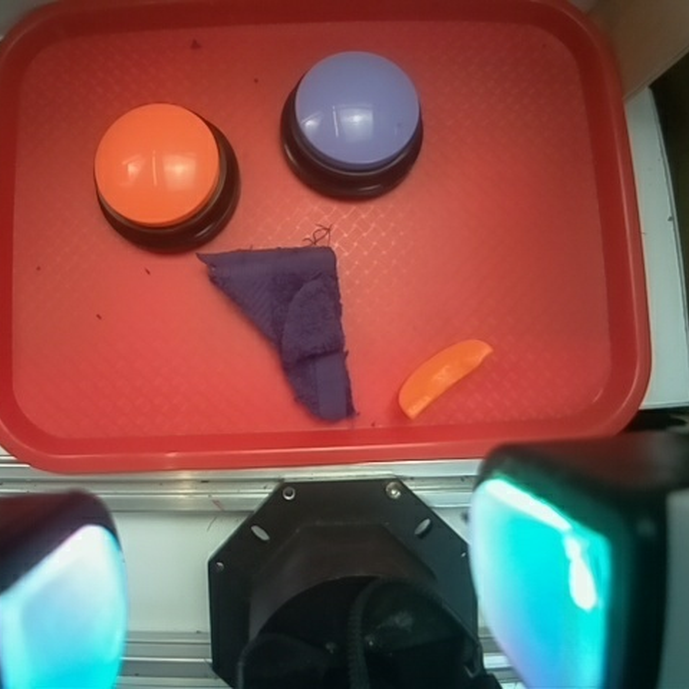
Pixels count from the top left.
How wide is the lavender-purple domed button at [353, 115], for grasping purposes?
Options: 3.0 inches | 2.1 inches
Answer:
3.0 inches
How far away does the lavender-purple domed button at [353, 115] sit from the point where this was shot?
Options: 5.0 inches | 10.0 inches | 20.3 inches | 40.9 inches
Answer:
10.0 inches
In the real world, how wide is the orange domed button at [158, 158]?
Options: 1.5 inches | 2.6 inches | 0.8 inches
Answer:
2.6 inches
